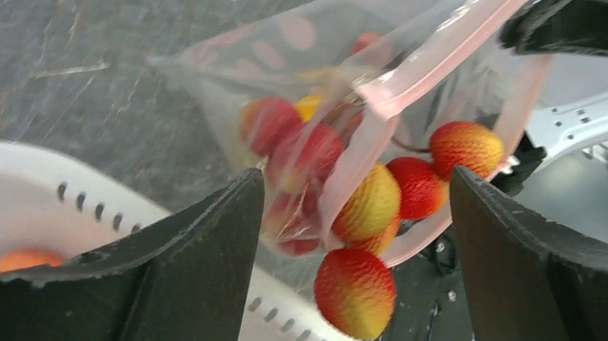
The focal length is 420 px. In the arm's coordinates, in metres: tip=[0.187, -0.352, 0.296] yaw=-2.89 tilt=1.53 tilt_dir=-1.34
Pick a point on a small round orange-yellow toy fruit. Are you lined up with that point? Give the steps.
Small round orange-yellow toy fruit: at (369, 212)
Where the gripper would land if it went straight down: (344, 189)
Offset right in the picture ≈ 0.018 m
Offset up in the picture ≈ 0.002 m
Picture right, in the arm's axes = (cos(yaw), sin(yaw)) = (cos(-2.89), sin(-2.89)) = (-0.969, -0.249)
Picture up, in the arm's axes = (-sin(yaw), cos(yaw)) = (0.249, -0.969)
Move = offset right × picture right + offset up × picture up = 0.018 × (-0.969, -0.249) + 0.002 × (0.249, -0.969) = (-0.017, -0.006) m
New position = tip + move = (0.187, -0.352) + (-0.017, -0.006) = (0.170, -0.358) m
Length of the move = √((-0.017)² + (-0.006)²) = 0.018 m
Lined up (within 0.02 m)? 0.018 < 0.02, so yes
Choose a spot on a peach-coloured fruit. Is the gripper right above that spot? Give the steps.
Peach-coloured fruit: at (355, 285)
Where the gripper would land if it went straight down: (344, 189)
Offset right in the picture ≈ 0.017 m
Offset up in the picture ≈ -0.025 m
Picture right, in the arm's axes = (cos(yaw), sin(yaw)) = (cos(-2.89), sin(-2.89)) = (-0.969, -0.249)
Picture up, in the arm's axes = (-sin(yaw), cos(yaw)) = (0.249, -0.969)
Move = offset right × picture right + offset up × picture up = 0.017 × (-0.969, -0.249) + (-0.025) × (0.249, -0.969) = (-0.023, 0.020) m
New position = tip + move = (0.187, -0.352) + (-0.023, 0.020) = (0.164, -0.332) m
Length of the move = √((-0.023)² + 0.020²) = 0.030 m
Lined up (within 0.02 m)? 0.030 ≥ 0.02, so no
